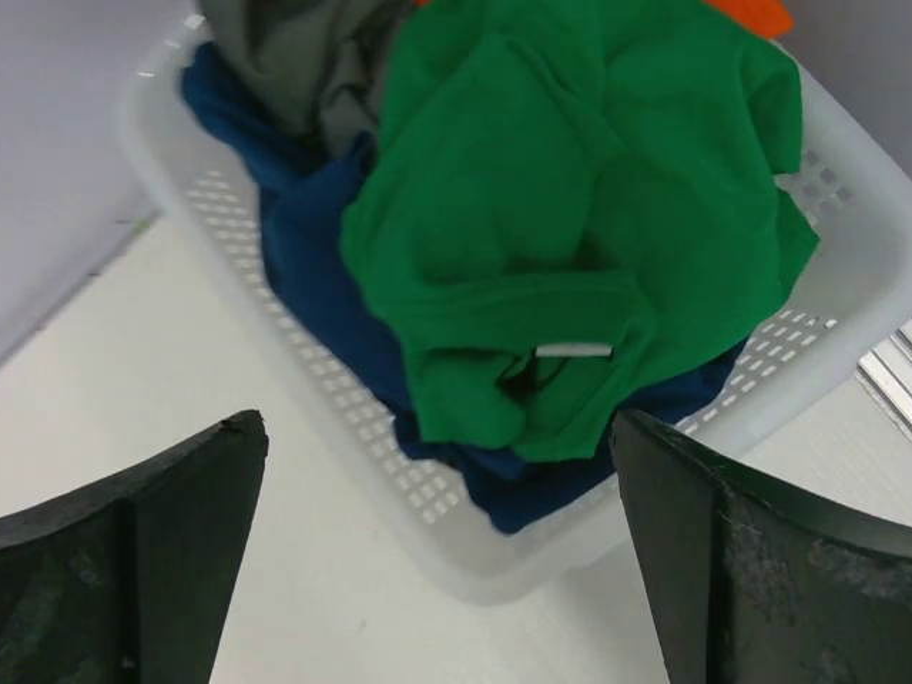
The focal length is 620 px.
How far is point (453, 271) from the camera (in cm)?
25.0
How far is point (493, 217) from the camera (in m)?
0.25
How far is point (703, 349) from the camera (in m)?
0.26
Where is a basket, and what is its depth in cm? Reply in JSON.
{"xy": [868, 281], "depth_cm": 25.7}
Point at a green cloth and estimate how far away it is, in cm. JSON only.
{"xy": [570, 214], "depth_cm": 24.6}
